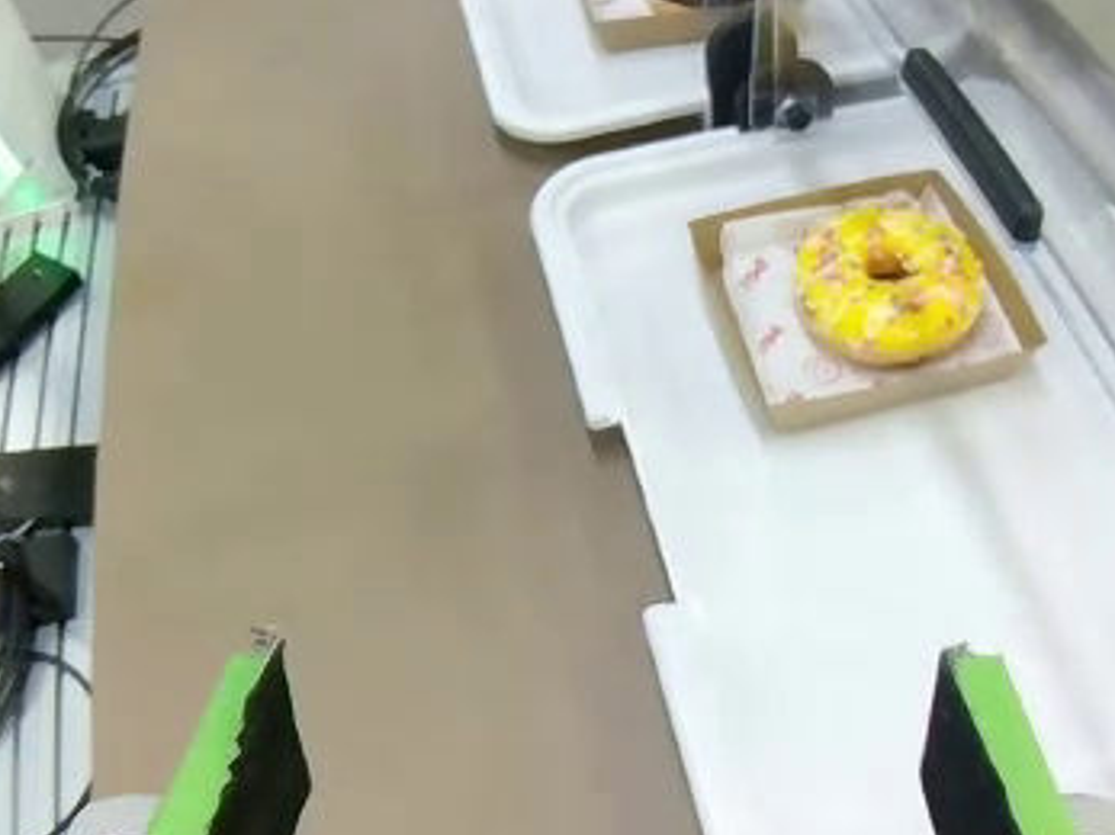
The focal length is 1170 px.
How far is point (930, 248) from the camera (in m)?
0.562
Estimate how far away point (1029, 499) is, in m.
0.500
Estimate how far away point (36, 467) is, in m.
0.763
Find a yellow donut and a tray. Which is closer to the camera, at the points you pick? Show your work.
Yellow donut: pixel (891, 290), depth: about 55.2 cm
Tray: pixel (1055, 515), depth: about 49.4 cm
Depths: 49.4 < 55.2
Closer to the camera: tray
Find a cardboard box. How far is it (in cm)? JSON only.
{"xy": [862, 386], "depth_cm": 54.9}
